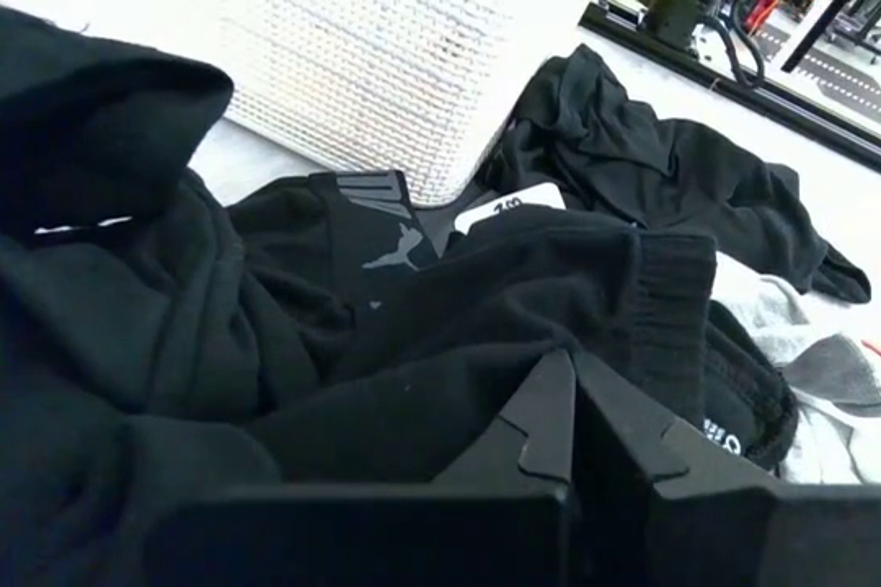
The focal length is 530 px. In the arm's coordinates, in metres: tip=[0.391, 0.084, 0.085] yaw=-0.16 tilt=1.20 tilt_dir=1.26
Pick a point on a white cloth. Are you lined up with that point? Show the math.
White cloth: at (878, 437)
Spot straight below the gripper: (454, 537)
Error right in the picture ≈ 0.123 m
Error up in the picture ≈ 0.026 m
Picture right, in the arm's axes = (cos(yaw), sin(yaw)) = (cos(-0.16), sin(-0.16)) = (0.987, -0.159)
Picture up, in the arm's axes = (-sin(yaw), cos(yaw)) = (0.159, 0.987)
Move = error right × picture right + error up × picture up = 0.123 × (0.987, -0.159) + 0.026 × (0.159, 0.987) = (0.126, 0.006) m
New position = tip + move = (0.391, 0.084) + (0.126, 0.006) = (0.517, 0.090) m
Distance to move = √(0.126² + 0.006²) = 0.126 m
Lined up (within 0.02 m)? 0.126 ≥ 0.02, so no
